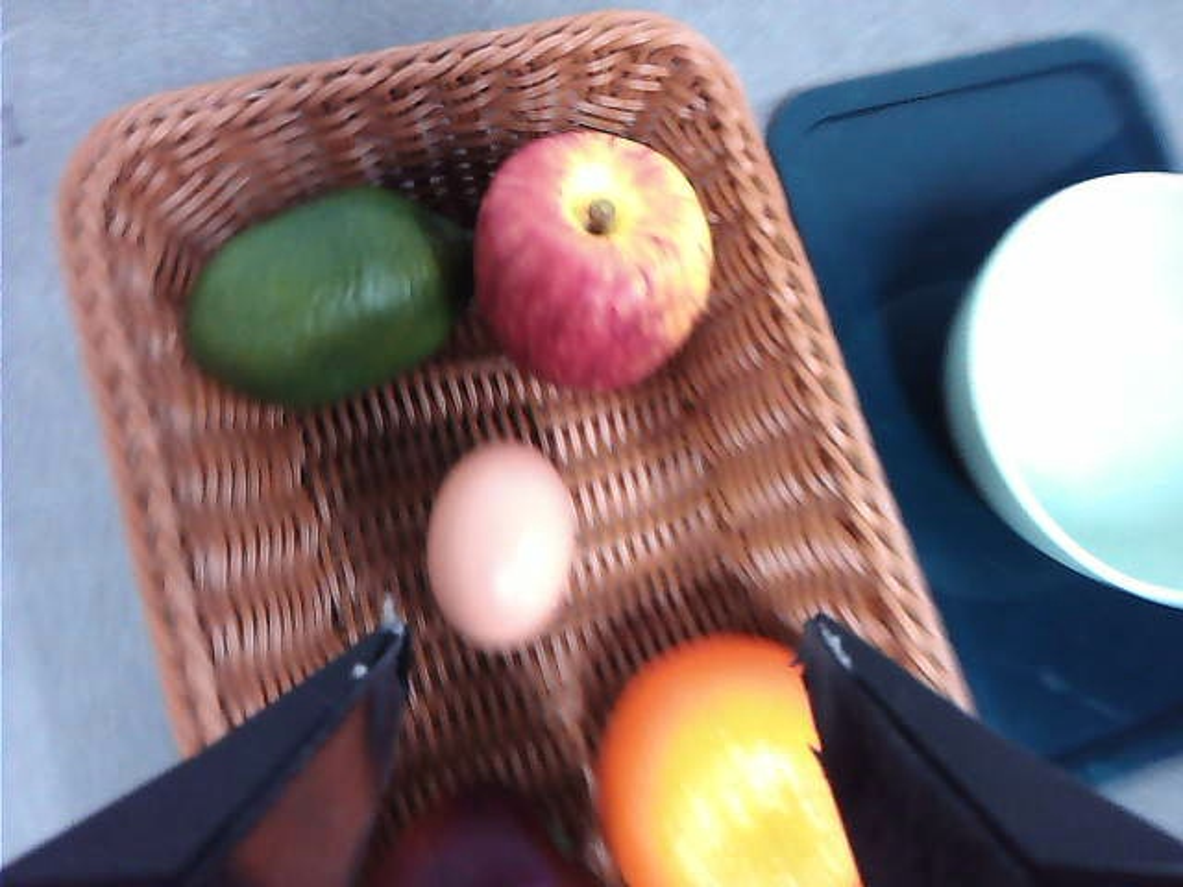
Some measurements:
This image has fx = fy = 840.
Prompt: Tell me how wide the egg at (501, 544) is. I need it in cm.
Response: I'd put it at 4.3 centimetres.

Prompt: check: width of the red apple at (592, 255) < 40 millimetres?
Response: No.

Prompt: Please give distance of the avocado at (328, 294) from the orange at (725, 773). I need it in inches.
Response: 6.5 inches or so.

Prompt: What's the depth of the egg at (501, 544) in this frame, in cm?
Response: Close to 24.0 centimetres.

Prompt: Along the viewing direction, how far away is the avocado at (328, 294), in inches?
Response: It's roughly 9.0 inches from the lens.

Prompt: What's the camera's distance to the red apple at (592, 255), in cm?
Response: Around 22.3 centimetres.

